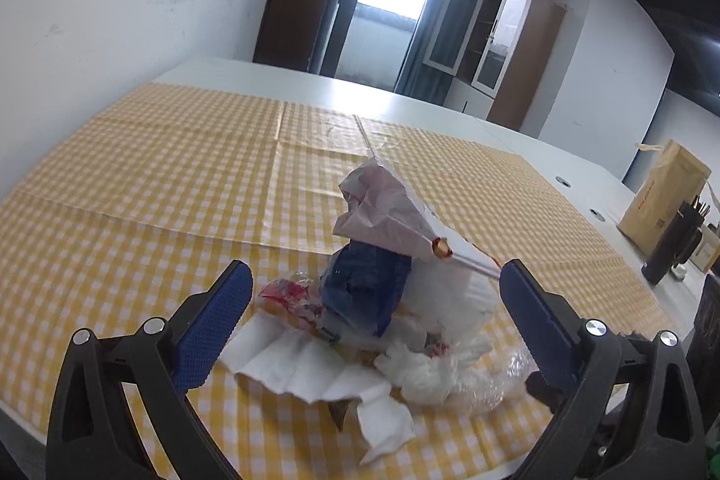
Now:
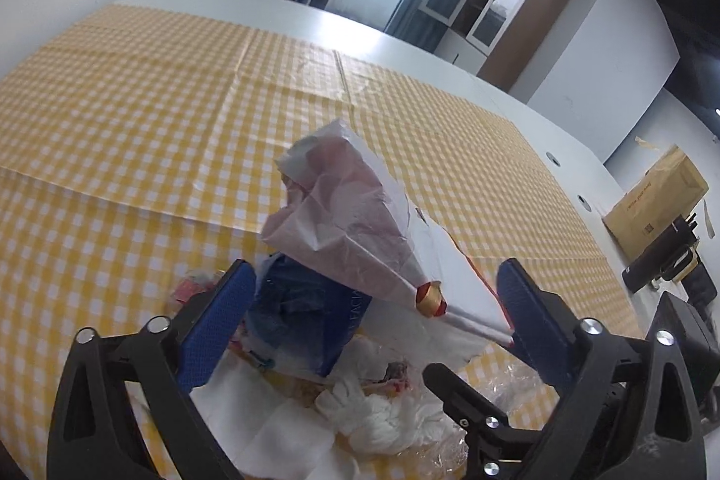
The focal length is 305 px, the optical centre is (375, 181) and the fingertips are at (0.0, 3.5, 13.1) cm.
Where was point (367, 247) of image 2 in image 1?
[400, 220]
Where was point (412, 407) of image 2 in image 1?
[447, 359]
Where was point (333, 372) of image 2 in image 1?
[385, 334]
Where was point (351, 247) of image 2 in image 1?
[391, 222]
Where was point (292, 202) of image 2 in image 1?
[351, 209]
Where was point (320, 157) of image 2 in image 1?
[366, 179]
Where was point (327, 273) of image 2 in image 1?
[378, 243]
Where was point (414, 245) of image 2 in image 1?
[427, 218]
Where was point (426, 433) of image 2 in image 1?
[463, 380]
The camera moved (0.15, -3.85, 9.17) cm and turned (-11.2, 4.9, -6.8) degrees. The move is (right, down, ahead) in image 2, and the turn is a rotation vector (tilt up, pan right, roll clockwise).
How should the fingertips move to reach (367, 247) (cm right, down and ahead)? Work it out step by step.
Match in image 1: (400, 220)
Lens distortion: small
With the camera's turn undone = (400, 220) rotated by (11.2, -4.9, 6.8) degrees = (373, 161)
Disparity in y = 161 − 247 = -86 px
Pixels from centre = 161 − 181 = -20 px
Depth = (focal length × move down − pixels from centre × move ahead) ÷ disparity = (305 × (-3.85) − (-20) × 9.17) ÷ (-86) = (-1174.25 − (-183.4)) ÷ (-86) = -990.85 ÷ (-86) = 11.5 cm
Right of the camera = (x − centre x) × depth ÷ focal length = (367 − 375) × 11.5 ÷ 305 = -0.3 cm
Down from the camera = (y − centre y) × depth ÷ focal length = (247 − 181) × 11.5 ÷ 305 = 2.5 cm
Offset = (right, down, depth) − fingertips = (-0.3, 2.5, 11.5) − (0.0, 3.5, 13.1) = (-0.3, -1.0, -1.6) cm
Between the fingers? maybe
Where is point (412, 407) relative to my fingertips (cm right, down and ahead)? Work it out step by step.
Match in image 1: (447, 359)
Lens distortion: too large to triangulate
Depth by eye ≈ 15.5 cm
Right of the camera ≈ 2.3 cm
Down from the camera ≈ 14.4 cm
Offset = (right, down, depth) − fingertips = (2.3, 14.4, 15.5) − (0.0, 3.5, 13.1) = (2.3, 10.9, 2.4) cm
Between the fingers? no
